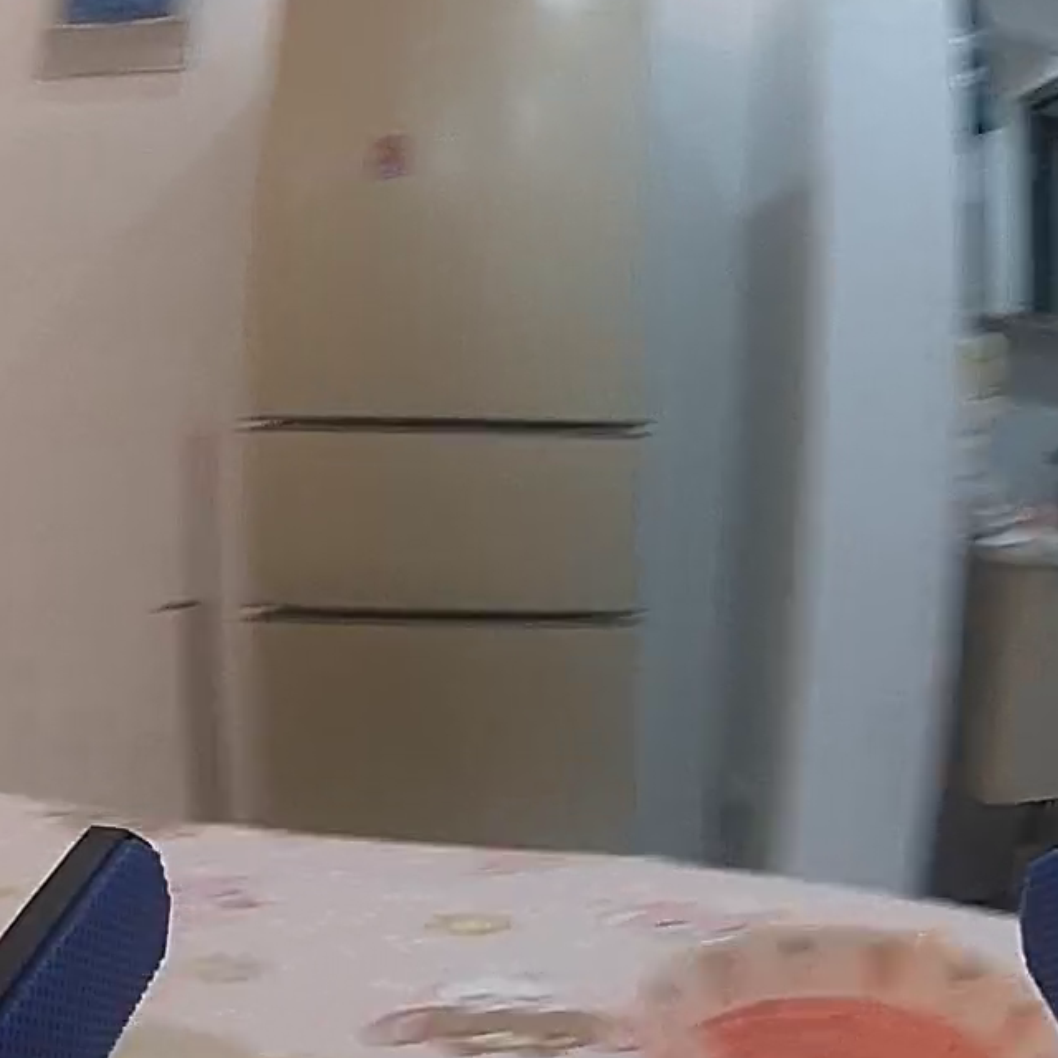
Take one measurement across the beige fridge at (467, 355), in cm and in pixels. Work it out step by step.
Actual span ≈ 51.7 cm
Opposite edges: (248, 350), (641, 360)
Span in the image = √((641 − 248)² + (360 − 350)²) = 393 px
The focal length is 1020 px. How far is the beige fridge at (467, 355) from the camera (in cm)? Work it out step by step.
Distance = focal length × actual span / span in the image = 1020 × 51.7 / 393 = 134.2 cm
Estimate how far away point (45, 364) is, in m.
1.689
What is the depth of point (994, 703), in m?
1.536
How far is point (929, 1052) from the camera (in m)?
0.285
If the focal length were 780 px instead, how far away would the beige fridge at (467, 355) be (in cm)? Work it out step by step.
Distance = focal length × actual span / span in the image = 780 × 51.7 / 393 = 102.6 cm
